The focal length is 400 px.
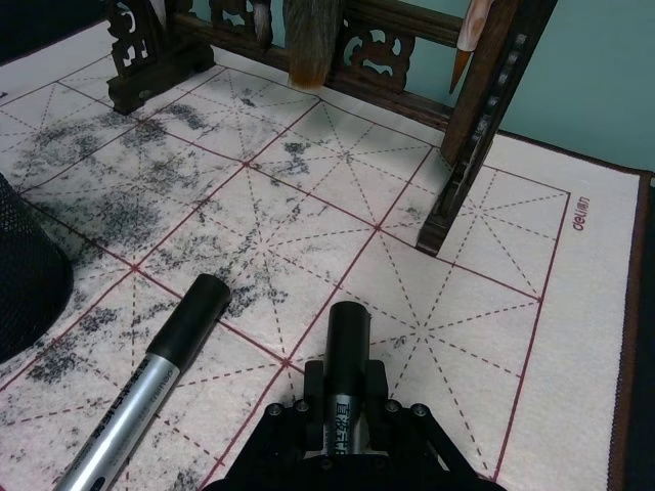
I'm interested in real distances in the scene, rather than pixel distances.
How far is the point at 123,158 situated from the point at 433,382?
241 mm

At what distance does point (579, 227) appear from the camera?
25.2 centimetres

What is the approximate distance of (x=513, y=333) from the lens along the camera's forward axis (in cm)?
20.3

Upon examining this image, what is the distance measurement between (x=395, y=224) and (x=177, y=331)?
0.139m

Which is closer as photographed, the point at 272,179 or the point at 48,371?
the point at 48,371

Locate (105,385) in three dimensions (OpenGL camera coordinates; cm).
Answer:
(-9.8, -6.2, -17.9)

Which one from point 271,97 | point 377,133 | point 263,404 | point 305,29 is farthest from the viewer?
point 271,97

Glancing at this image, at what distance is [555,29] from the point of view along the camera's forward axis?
26.6 cm

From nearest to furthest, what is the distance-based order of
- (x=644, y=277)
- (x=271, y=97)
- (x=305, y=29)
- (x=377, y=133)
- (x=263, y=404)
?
(x=263, y=404) < (x=305, y=29) < (x=644, y=277) < (x=377, y=133) < (x=271, y=97)

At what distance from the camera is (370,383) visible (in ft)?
0.502

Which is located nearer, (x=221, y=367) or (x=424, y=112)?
(x=221, y=367)

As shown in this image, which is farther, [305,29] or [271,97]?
[271,97]

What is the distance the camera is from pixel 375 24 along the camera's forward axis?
0.213 meters

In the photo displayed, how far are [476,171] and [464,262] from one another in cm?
5.4

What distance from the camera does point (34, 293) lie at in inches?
7.21

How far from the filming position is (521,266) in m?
0.231

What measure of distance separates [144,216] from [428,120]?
0.579 feet

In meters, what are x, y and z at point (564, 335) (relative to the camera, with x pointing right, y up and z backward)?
(0.122, -0.045, -0.203)

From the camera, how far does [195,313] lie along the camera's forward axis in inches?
7.37

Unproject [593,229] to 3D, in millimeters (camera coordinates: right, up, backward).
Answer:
(168, 10, -250)

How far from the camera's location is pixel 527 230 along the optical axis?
0.817ft

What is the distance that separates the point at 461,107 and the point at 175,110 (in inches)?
8.44

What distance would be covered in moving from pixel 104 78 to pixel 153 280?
0.724 feet
